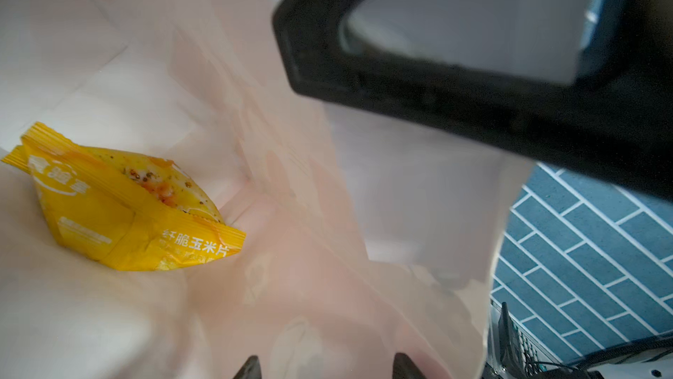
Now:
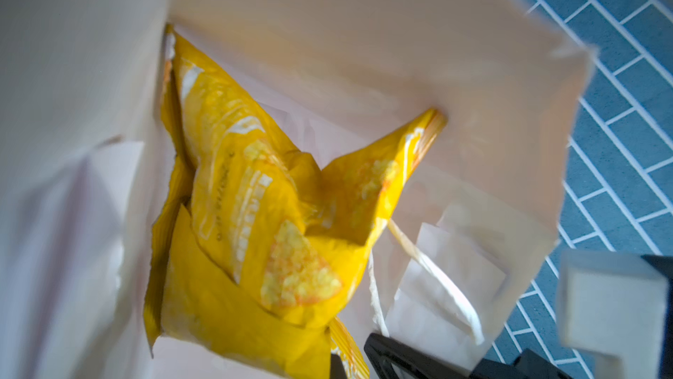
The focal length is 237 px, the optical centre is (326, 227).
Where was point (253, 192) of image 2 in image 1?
moved
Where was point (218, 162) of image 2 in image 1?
moved
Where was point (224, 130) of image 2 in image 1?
moved
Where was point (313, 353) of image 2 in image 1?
moved
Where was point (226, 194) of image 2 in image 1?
moved
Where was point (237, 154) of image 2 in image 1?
moved
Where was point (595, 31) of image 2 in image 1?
out of view
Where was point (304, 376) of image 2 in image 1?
moved
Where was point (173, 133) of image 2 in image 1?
moved
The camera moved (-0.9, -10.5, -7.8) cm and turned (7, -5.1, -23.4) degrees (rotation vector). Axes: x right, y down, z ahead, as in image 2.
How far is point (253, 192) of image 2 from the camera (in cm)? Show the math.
Same point in image 1: it moved, so can't triangulate
Depth by eye ≈ 7.3 cm
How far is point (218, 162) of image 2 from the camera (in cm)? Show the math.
Same point in image 1: it moved, so can't triangulate
Depth by eye ≈ 7.6 cm
